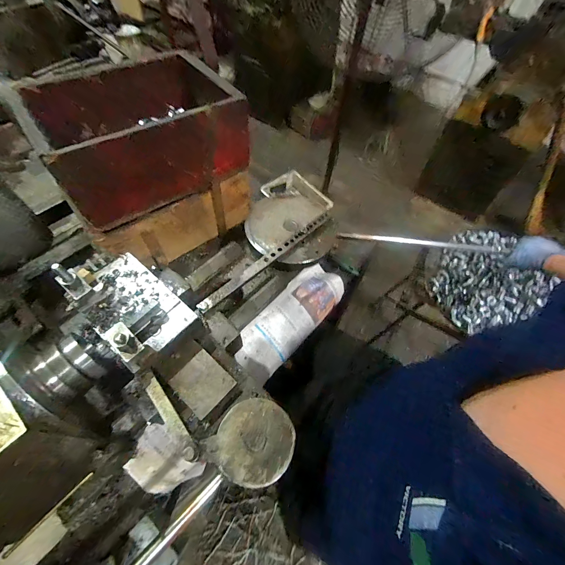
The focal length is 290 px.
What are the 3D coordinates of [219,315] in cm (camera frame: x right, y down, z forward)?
(-10.8, 5.6, 50.1)

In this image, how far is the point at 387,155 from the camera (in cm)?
214.8

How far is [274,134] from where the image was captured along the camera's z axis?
7.846 ft

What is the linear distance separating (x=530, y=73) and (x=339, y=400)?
1.77 m

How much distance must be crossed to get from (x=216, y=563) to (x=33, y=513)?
0.90m

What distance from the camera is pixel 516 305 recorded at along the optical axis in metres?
0.69

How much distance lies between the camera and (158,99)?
2.181 feet

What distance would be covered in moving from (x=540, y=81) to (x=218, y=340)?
1.94 m

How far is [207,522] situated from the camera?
1.04 metres

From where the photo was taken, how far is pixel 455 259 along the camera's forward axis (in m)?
0.81

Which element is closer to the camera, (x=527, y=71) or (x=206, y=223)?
(x=206, y=223)

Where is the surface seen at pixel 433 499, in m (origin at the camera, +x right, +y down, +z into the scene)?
(0.100, 0.144, 0.192)

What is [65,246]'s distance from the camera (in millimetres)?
736

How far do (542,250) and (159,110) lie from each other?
2.930 feet

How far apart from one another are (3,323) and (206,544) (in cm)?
100.8

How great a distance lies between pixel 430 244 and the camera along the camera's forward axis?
0.63 meters

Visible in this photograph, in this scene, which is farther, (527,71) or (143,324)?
(527,71)

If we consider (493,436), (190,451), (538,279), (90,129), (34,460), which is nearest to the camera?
(493,436)

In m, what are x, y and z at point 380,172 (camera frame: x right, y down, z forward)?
(0.740, -0.828, 2.193)

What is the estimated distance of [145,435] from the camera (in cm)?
49.3

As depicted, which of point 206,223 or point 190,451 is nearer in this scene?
point 190,451

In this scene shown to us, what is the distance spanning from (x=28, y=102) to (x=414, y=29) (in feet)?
6.65

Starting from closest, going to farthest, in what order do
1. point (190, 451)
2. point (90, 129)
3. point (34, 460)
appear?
point (190, 451)
point (34, 460)
point (90, 129)
